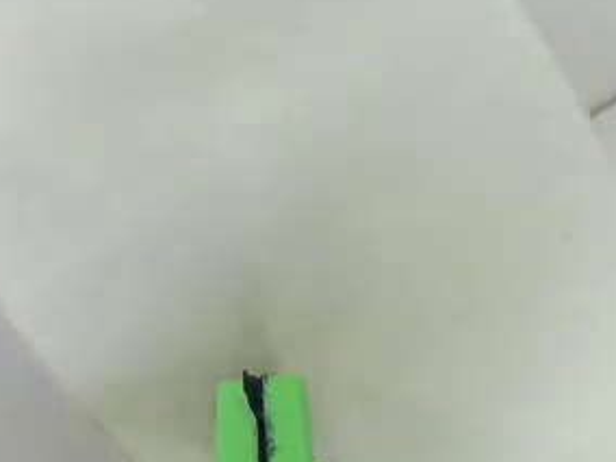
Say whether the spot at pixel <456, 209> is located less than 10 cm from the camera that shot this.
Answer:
no
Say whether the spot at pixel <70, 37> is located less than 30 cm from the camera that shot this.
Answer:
yes
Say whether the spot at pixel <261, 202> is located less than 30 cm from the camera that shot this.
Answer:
yes
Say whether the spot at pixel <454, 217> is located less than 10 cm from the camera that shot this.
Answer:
no
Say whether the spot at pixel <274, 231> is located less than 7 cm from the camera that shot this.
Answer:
no
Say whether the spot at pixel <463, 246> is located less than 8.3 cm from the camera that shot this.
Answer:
no
